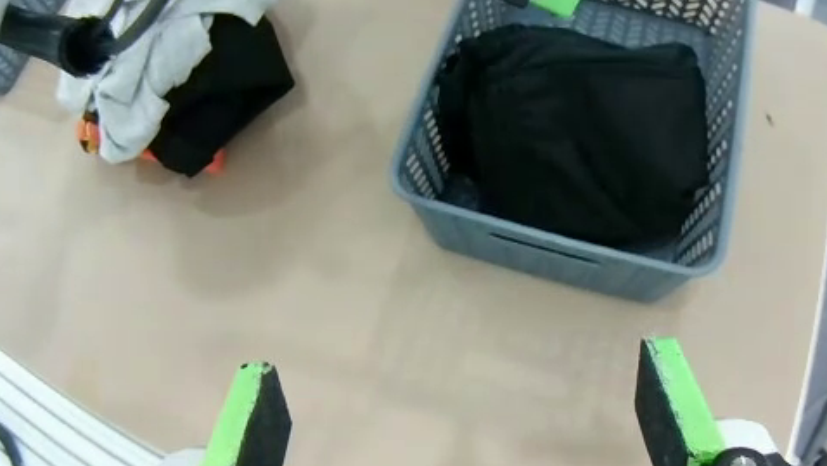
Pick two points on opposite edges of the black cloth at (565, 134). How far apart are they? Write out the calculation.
Real size ≈ 19.4 cm
Edge pixels: (440, 119), (706, 152)
Size in the image = √((706 - 440)² + (152 - 119)²) = 268 px
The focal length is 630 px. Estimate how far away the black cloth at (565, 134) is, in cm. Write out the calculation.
Distance from the camera = focal length · real size / size in the image = 630 · 19.4 / 268 = 45.6 cm
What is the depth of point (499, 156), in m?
0.436
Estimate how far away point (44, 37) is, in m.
0.182
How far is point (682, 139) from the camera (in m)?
0.423
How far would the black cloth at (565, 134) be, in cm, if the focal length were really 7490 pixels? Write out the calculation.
Distance from the camera = focal length · real size / size in the image = 7490 · 19.4 / 268 = 542.2 cm
